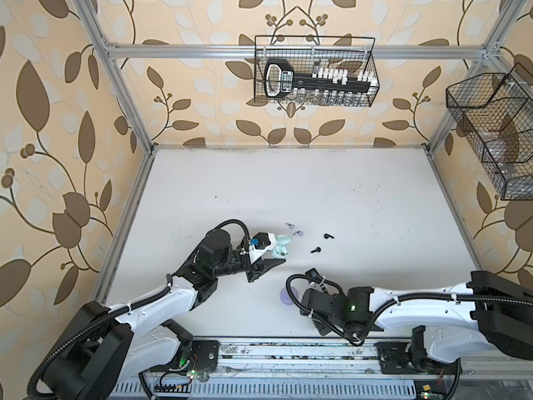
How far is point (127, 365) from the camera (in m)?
0.494
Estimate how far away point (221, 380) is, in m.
0.722
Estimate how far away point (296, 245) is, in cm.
98.1
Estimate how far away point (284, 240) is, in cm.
79.7
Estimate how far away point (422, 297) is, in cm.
50.6
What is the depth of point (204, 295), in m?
0.630
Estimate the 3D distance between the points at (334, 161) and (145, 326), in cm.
90.0
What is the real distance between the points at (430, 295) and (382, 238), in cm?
47.7
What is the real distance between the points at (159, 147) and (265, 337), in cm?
86.0
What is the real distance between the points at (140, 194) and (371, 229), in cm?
83.4
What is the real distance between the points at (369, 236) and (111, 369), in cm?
77.9
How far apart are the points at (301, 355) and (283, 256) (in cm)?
25.8
